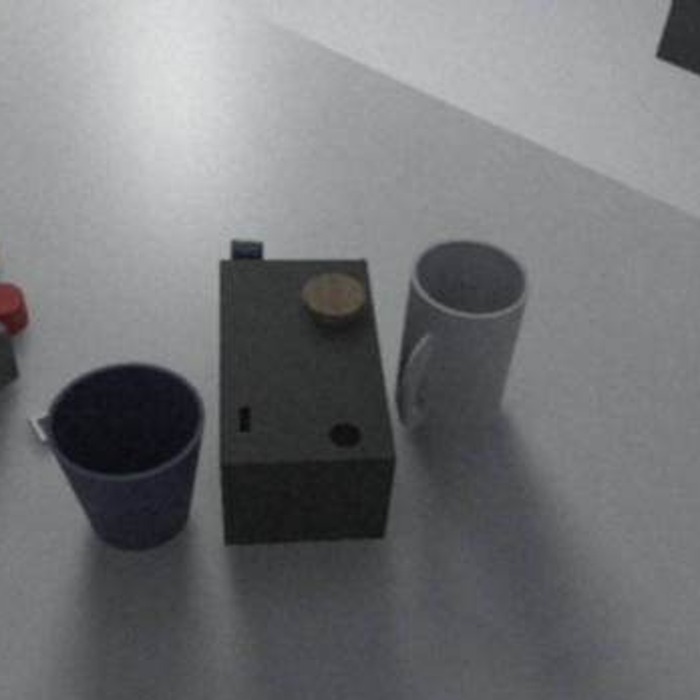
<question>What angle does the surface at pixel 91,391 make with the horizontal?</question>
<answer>roughly 81°</answer>
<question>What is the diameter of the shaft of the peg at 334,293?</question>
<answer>roughly 40 millimetres</answer>
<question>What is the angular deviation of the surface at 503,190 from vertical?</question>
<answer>roughly 90°</answer>
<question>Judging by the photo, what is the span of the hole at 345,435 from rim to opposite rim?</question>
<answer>roughly 19 millimetres</answer>
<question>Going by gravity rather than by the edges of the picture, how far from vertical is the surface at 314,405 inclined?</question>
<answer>roughly 90°</answer>
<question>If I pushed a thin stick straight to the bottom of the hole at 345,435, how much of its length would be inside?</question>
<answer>roughly 10 millimetres</answer>
